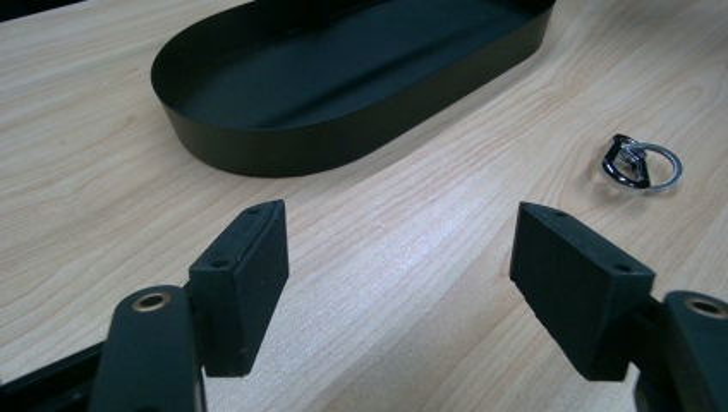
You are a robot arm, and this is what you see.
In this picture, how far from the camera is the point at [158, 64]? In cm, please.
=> 21.1 centimeters
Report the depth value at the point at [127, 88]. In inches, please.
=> 10.1 inches
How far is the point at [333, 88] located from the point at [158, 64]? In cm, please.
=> 10.2 centimeters
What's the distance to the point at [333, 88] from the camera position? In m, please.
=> 0.241 meters
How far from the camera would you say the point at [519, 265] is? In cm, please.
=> 9.9 centimeters
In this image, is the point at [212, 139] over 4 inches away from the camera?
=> yes
